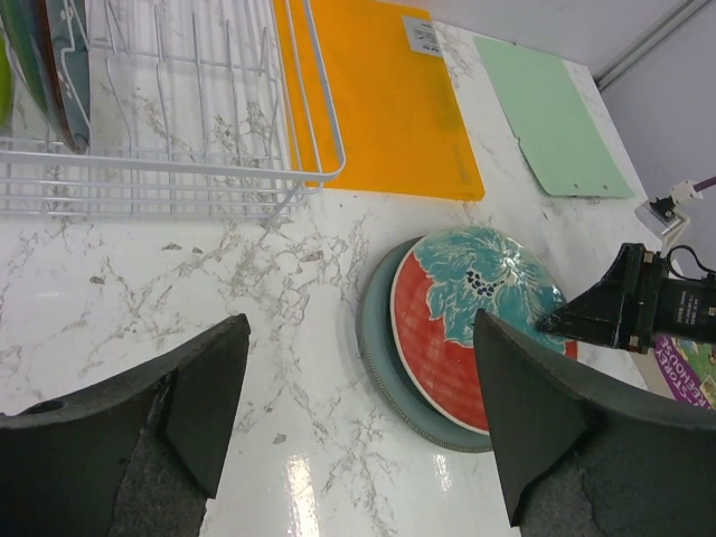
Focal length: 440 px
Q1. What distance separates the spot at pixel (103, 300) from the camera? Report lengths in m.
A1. Approximately 0.335m

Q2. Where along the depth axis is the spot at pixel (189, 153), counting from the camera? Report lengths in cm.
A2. Approximately 41.0cm

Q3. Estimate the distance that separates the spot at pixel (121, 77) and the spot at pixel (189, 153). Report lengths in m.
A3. Approximately 0.101m

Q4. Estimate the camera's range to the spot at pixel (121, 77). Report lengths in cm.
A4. Approximately 41.3cm

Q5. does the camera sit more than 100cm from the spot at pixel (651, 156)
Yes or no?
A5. No

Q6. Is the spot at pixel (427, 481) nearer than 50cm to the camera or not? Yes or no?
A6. Yes

